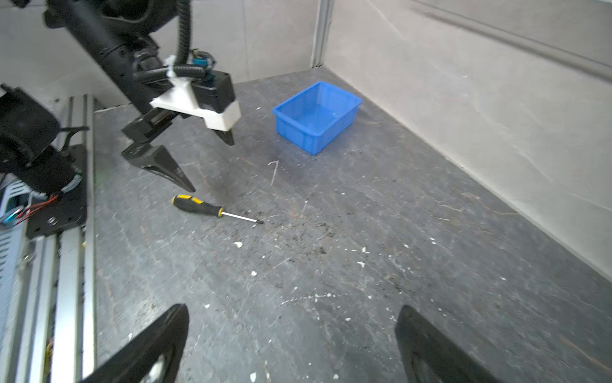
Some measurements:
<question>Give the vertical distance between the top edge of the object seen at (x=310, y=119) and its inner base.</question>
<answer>5.6 cm</answer>
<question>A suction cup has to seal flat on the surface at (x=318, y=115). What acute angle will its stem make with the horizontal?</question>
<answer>89°</answer>
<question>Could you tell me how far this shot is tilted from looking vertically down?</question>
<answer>40°</answer>
